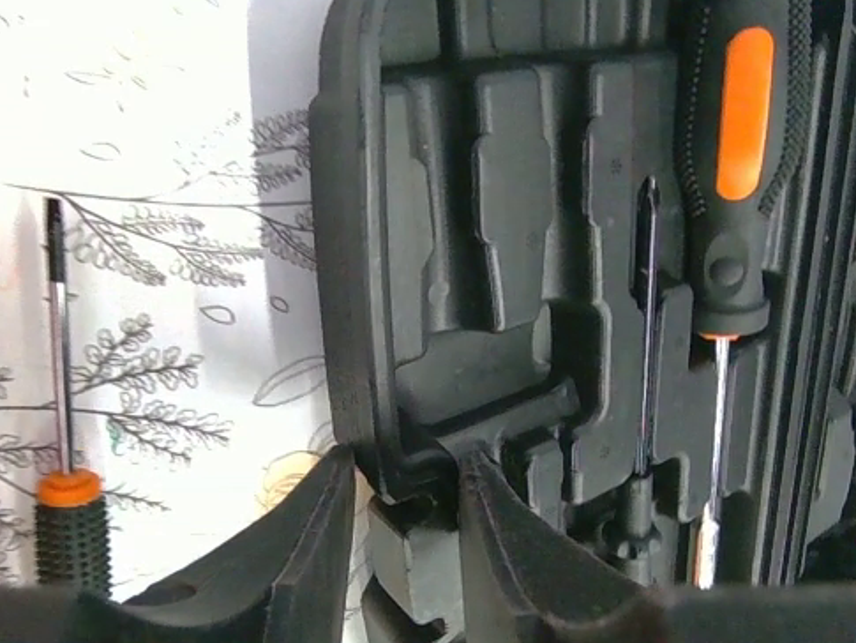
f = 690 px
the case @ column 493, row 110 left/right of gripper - right
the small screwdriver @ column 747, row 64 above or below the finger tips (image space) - above
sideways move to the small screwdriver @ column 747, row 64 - right: 8 cm
